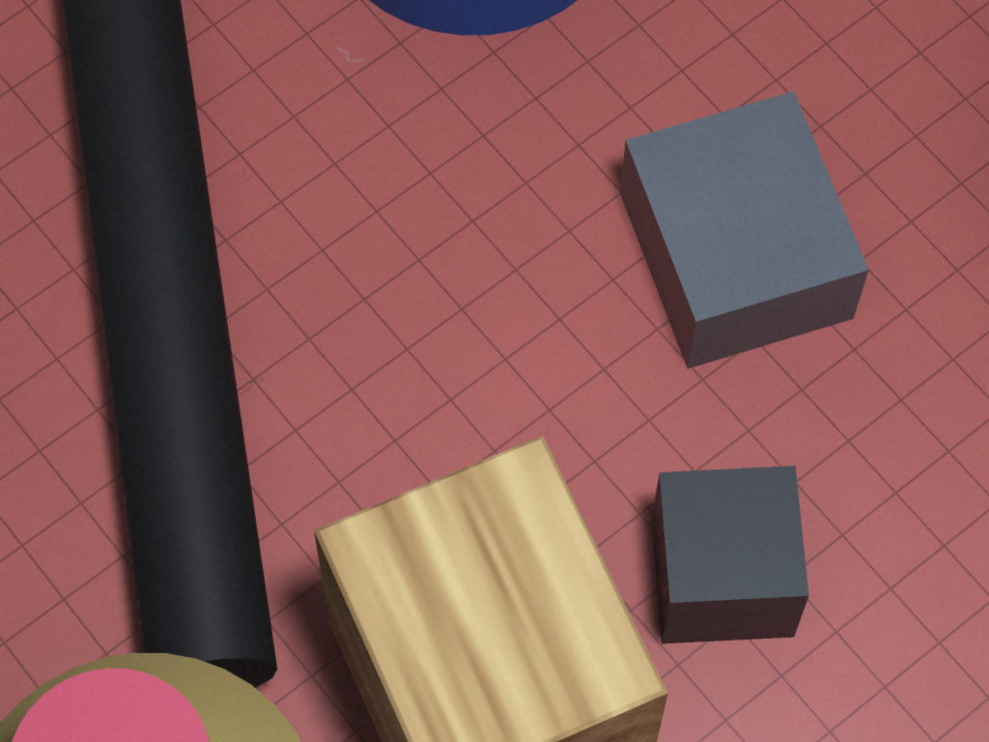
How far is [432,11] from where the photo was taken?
23.15 inches

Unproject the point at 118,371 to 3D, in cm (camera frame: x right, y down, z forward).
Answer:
(-7.5, 0.0, 54.3)

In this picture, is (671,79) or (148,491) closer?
(148,491)

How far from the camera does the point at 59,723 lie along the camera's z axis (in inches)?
15.91

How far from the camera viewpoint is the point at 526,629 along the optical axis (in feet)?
1.59

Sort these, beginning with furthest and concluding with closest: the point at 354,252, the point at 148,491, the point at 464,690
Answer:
the point at 354,252, the point at 148,491, the point at 464,690

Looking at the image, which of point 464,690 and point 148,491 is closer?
point 464,690

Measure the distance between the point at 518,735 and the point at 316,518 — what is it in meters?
0.09

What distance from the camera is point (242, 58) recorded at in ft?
1.95

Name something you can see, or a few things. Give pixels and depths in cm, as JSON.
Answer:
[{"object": "block", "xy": [728, 555], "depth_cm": 52.2}]

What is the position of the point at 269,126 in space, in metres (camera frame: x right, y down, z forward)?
(-0.048, -0.052, 0.587)

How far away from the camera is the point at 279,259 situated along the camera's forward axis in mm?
575

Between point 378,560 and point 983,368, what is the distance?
14.8 cm

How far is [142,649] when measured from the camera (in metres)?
0.54

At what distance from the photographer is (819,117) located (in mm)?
588

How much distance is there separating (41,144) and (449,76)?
0.09 m

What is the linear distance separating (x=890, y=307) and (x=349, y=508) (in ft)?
0.40

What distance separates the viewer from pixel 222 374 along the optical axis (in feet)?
1.78
